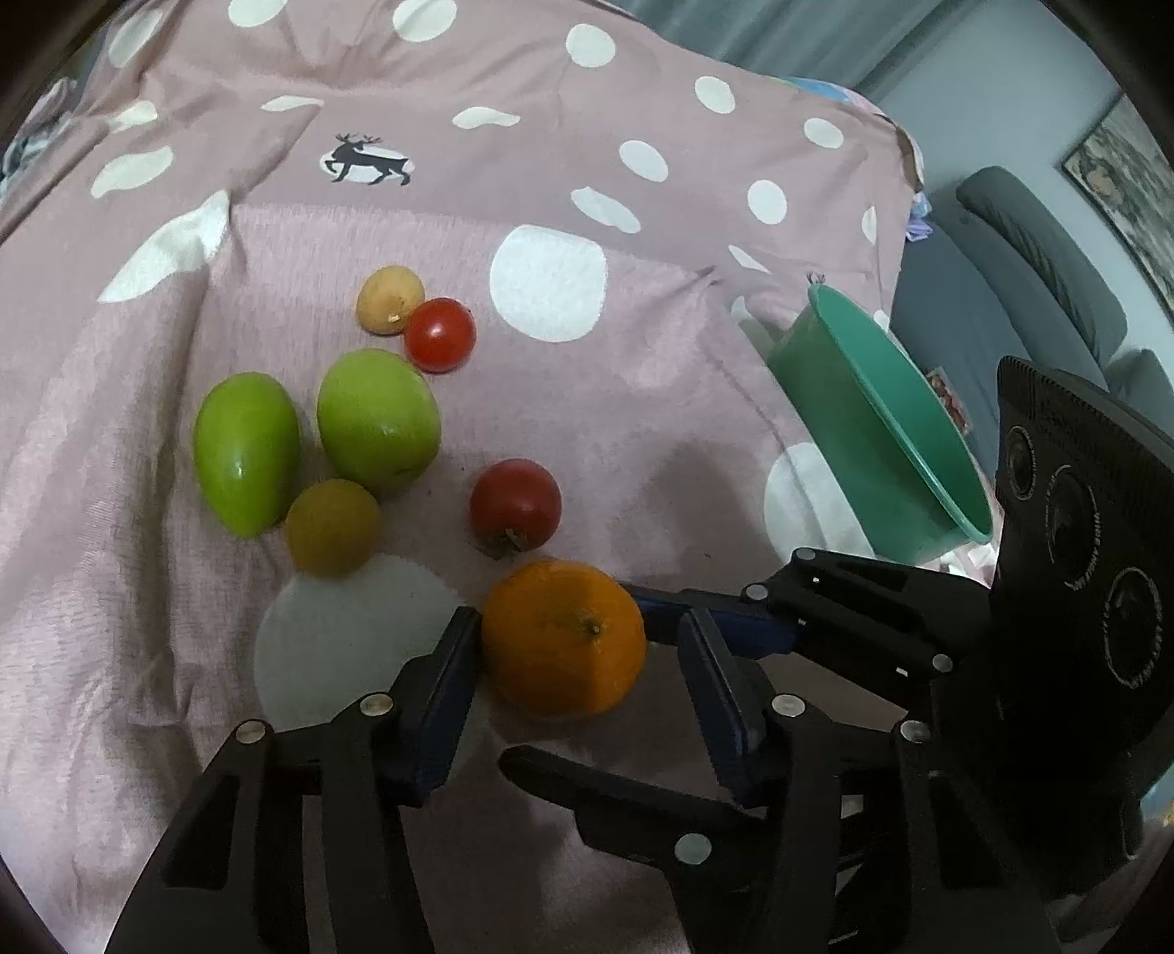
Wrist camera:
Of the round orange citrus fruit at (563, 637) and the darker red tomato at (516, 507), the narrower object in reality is the darker red tomato.
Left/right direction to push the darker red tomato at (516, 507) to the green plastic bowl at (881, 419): right.
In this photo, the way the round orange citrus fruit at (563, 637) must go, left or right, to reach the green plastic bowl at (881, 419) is right.
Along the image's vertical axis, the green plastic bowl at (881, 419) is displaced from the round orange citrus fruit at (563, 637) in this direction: up.
